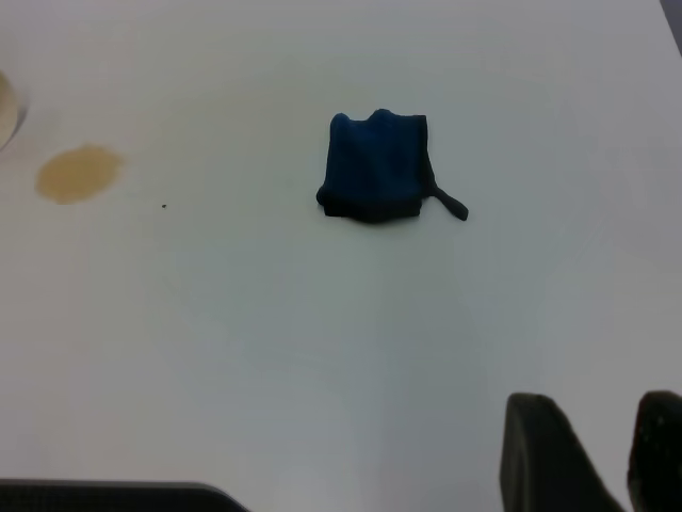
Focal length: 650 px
1. How much farther from the viewer is the point at (309, 60) than the point at (222, 365)?
approx. 18.5 centimetres
2. How distant is the point at (309, 60) from the point at (377, 472)?
approx. 43.5 centimetres
3. Where along the depth axis is the point at (377, 472), counting from the camera?
approx. 46.1 centimetres
4. Please tell me the depth of the point at (82, 483) as seen from the camera.
approx. 46.3 centimetres
